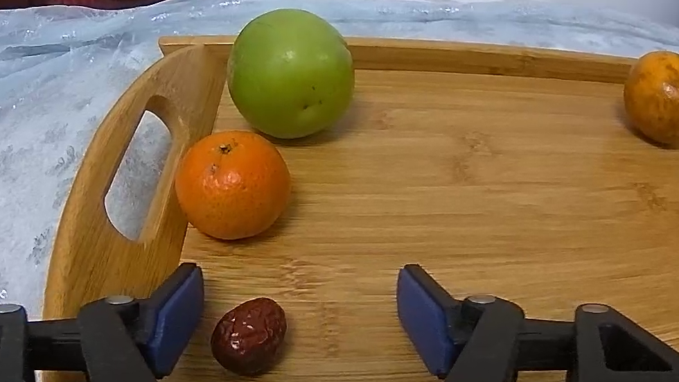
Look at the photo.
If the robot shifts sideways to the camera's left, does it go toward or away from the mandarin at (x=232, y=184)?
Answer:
Toward.
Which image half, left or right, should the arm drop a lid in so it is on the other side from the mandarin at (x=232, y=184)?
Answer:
Right.
